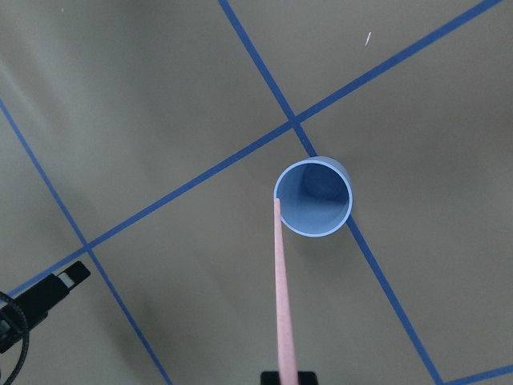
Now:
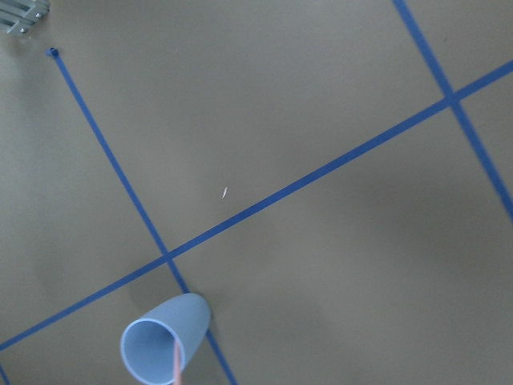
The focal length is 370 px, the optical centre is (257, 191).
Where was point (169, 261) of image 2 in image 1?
[296, 126]
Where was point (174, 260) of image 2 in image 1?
[302, 124]
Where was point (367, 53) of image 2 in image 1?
out of view
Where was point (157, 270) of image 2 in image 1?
[281, 138]
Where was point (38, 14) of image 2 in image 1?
out of view
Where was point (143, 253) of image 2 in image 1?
[266, 120]
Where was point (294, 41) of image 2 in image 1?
out of view
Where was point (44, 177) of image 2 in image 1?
[149, 44]
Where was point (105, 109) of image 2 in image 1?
out of view
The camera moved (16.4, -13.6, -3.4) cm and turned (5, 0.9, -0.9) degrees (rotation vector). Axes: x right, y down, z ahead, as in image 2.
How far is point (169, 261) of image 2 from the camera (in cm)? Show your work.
Same point in image 1: (296, 126)
Lens distortion: small
With the camera's turn undone = (296, 126) rotated by (-5, -0.9, 0.9) degrees = (290, 160)
Shift in x = 290 - 169 = 121 px
Pixels from centre = 290 - 257 = 33 px
Depth = (focal length · move right - pixels from centre · move ahead) / shift = (370 · 16.4 - 33 · (-3.4)) / 121 = (6068 - (-112.2)) / 121 = 6180.2 / 121 = 51.1 cm
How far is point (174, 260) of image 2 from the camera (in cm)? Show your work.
Same point in image 1: (302, 124)
Lens distortion: small
With the camera's turn undone = (302, 124) rotated by (-5, -0.9, 0.9) degrees = (296, 158)
Shift in x = 296 - 174 = 122 px
Pixels from centre = 296 - 257 = 39 px
Depth = (focal length · move right - pixels from centre · move ahead) / shift = (370 · 16.4 - 39 · (-3.4)) / 122 = (6068 - (-132.6)) / 122 = 6200.6 / 122 = 50.8 cm
